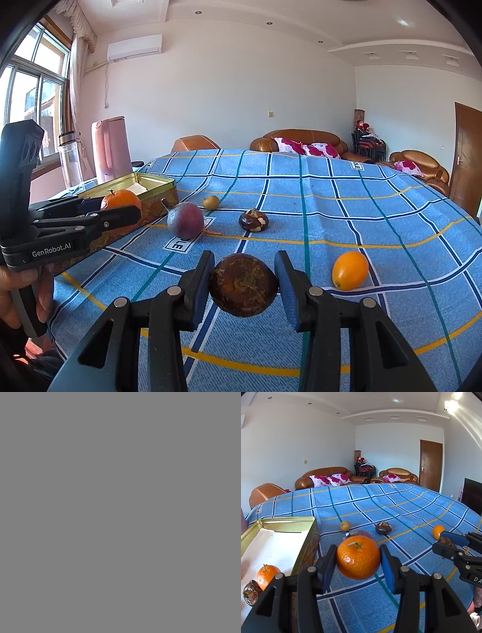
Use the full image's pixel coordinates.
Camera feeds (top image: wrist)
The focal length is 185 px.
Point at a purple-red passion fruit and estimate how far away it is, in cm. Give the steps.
Location: (185, 219)
Edge pixels: (181, 202), (189, 239)
Apparent size = sqrt((189 - 181)**2 + (239 - 202)**2) = 38 px
Real size ~ 4.9 cm
Depth = focal length * real size / apparent size = 185 * 4.9 / 38 = 23.9 cm
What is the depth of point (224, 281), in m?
0.09
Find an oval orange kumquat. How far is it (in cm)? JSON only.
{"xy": [350, 271], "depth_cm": 13.8}
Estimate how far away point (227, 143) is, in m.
2.68
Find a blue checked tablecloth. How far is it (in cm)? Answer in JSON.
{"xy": [346, 193], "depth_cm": 34.6}
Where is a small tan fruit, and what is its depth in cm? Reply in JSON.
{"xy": [211, 202], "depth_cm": 30.9}
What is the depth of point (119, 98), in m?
1.76
